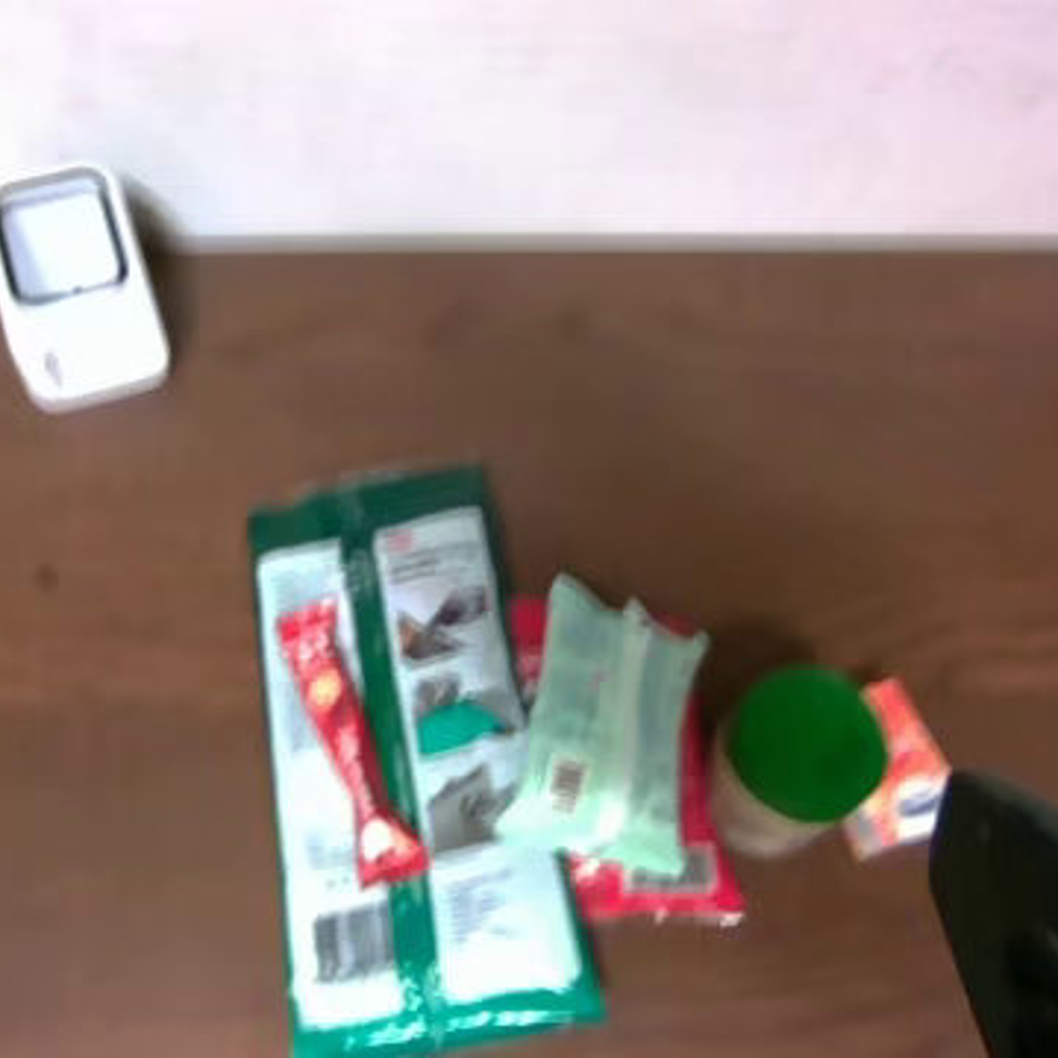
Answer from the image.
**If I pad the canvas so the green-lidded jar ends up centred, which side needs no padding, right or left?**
Left

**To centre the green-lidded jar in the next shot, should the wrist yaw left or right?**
Right

